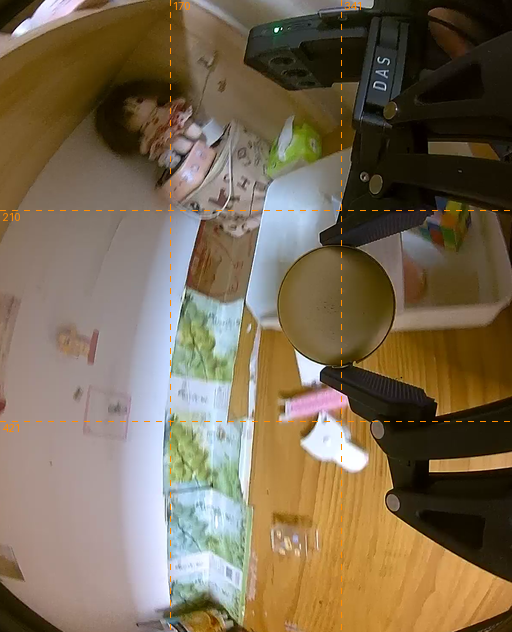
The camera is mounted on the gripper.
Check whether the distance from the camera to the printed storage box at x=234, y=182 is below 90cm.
yes
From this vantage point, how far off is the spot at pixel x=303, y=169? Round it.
Depth: 35cm.
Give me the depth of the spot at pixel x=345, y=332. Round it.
10cm from the camera.
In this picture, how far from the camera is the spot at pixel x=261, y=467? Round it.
Close to 36cm.
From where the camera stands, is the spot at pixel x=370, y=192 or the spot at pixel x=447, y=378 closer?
Should be the spot at pixel x=370, y=192.
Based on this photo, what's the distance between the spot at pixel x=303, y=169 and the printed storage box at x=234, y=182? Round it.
approx 13cm
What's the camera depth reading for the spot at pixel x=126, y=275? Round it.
Looks like 38cm.
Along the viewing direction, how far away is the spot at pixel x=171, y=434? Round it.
That's 39cm.
